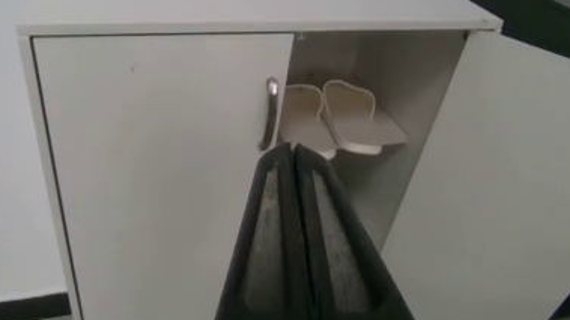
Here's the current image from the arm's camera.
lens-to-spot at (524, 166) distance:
22.5 inches.
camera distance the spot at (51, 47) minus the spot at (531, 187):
-7.7 inches.
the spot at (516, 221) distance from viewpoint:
23.6 inches.
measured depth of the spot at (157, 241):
21.5 inches.
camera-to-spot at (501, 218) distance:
24.0 inches.
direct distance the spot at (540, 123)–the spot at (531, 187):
3.0 inches.
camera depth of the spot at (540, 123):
21.3 inches.
